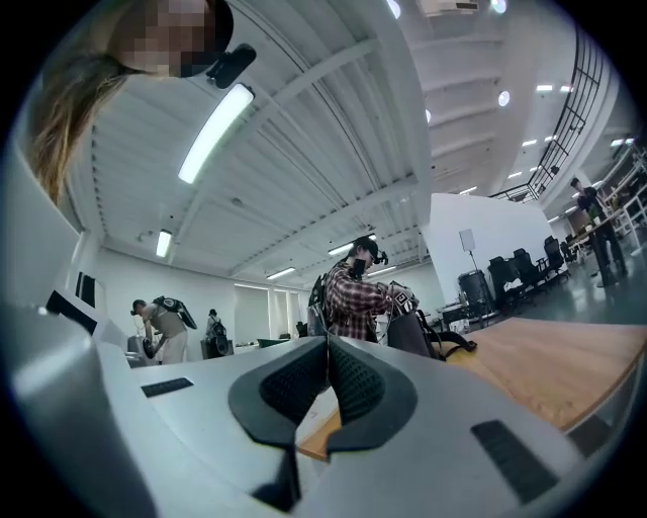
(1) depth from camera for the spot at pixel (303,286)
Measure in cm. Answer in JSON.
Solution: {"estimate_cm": 549.2}
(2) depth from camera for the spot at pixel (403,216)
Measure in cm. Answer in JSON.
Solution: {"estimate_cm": 326.7}
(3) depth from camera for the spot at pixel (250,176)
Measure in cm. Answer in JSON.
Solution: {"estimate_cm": 186.6}
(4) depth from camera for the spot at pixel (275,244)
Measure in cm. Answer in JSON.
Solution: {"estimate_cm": 354.1}
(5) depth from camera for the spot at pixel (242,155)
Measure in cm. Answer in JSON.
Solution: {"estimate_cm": 155.6}
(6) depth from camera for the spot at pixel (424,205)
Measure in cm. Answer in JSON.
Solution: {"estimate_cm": 265.3}
